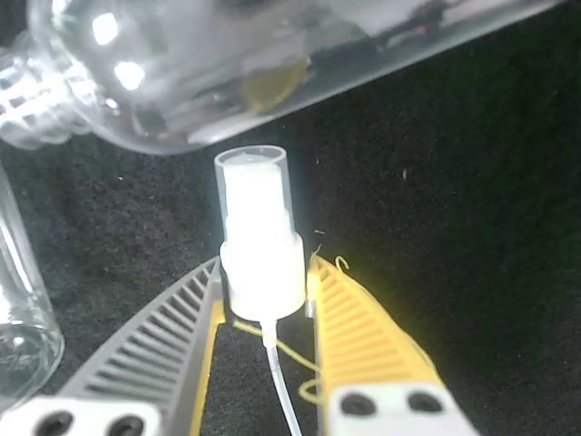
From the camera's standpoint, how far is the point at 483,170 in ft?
0.389

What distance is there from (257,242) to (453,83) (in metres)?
0.066

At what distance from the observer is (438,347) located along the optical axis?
5.70 inches

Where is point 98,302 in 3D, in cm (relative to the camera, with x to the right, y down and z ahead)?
(-5.9, 2.9, 13.4)

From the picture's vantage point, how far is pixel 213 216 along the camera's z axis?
123 millimetres

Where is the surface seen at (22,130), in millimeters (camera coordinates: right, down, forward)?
(-50, -16, 81)

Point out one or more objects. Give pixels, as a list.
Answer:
- clear cap [258, 235]

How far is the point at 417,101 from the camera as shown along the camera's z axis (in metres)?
0.110

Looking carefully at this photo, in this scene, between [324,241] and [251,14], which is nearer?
[251,14]

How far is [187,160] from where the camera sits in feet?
0.379

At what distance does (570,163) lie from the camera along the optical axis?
118mm

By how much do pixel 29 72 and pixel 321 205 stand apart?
3.07 inches

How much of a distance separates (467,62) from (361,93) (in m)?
0.028

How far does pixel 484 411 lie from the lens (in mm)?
158

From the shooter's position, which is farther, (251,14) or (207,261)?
(207,261)

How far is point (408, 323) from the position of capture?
141mm
